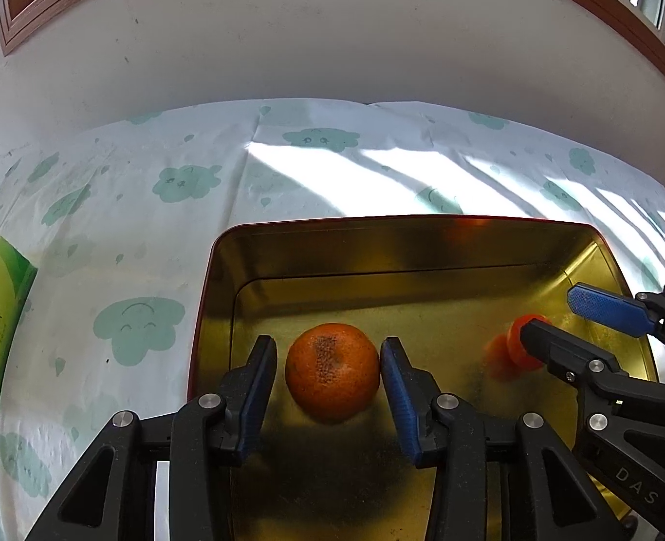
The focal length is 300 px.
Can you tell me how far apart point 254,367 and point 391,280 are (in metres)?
0.10

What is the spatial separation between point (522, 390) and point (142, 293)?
23.8cm

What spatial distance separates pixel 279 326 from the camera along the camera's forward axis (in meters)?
0.16

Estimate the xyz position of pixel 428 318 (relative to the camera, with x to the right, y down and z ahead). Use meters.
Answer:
(0.054, 0.027, 0.161)

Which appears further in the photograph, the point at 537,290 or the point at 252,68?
the point at 252,68

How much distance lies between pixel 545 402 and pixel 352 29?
0.46m

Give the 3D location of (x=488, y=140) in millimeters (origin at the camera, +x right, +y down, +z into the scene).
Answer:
(169, -139, 269)

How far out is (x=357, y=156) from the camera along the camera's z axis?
240 millimetres

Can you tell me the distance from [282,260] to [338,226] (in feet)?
0.12

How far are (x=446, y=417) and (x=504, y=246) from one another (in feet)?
0.42

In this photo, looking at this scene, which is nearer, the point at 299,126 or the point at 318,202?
the point at 318,202

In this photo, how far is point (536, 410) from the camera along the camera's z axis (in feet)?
0.43

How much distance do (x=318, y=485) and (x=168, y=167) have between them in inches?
10.48

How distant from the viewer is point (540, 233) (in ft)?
0.49

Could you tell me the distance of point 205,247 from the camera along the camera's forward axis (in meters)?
0.18

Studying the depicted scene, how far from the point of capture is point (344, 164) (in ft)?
0.77

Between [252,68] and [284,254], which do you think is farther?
[252,68]

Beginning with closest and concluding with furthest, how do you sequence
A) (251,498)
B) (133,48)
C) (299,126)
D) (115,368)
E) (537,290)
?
(251,498) < (115,368) < (537,290) < (299,126) < (133,48)

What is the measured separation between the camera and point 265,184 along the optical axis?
0.22 metres

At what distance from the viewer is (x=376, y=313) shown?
6.40 inches

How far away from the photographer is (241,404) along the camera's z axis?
74 millimetres

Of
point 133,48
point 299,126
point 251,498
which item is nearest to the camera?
point 251,498

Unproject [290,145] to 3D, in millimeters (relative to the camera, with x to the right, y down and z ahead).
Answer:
(-36, -110, 245)
